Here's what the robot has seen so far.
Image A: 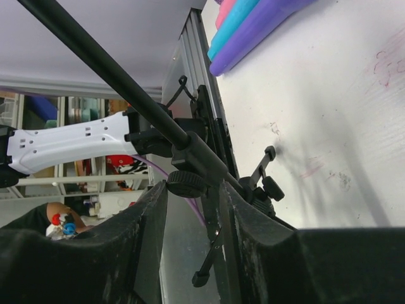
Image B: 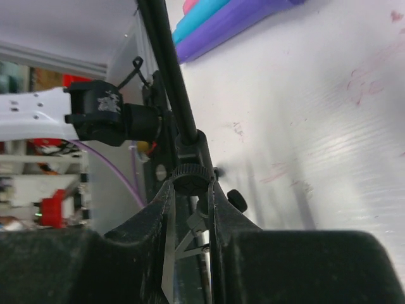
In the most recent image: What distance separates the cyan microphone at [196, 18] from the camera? 332 mm
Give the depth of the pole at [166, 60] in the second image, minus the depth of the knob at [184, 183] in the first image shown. -36 mm
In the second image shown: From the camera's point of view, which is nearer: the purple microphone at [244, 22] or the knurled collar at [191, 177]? the knurled collar
